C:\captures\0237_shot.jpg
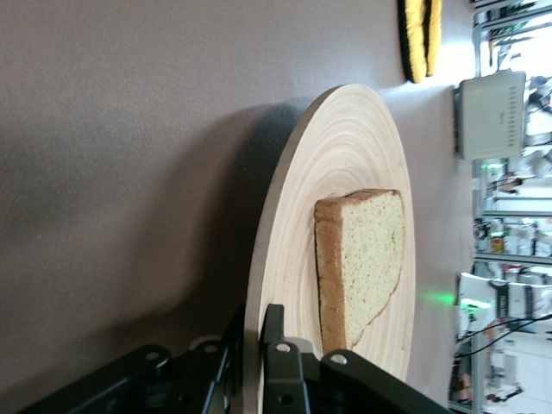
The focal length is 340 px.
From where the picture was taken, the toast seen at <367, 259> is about 25.9 cm away.
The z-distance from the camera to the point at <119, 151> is 13.2 cm.
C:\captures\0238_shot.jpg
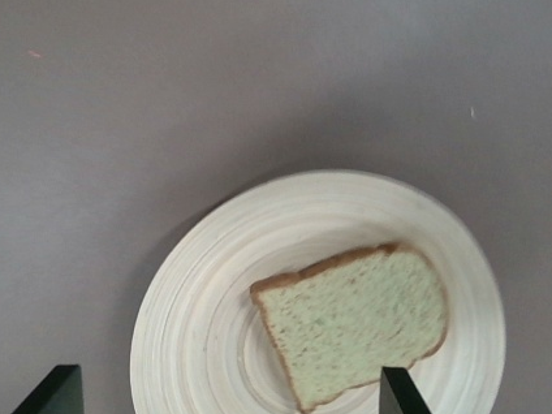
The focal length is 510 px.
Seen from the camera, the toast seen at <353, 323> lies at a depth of 40.8 cm.
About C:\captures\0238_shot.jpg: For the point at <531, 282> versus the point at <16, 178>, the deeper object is the point at <531, 282>.
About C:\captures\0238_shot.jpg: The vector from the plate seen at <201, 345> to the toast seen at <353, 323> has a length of 12.4 cm.
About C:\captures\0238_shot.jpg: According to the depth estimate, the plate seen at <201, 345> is 40.4 cm from the camera.
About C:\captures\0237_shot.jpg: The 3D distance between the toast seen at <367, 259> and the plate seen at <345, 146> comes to 8.8 cm.
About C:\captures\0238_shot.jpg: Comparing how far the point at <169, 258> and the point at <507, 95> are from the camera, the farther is the point at <507, 95>.
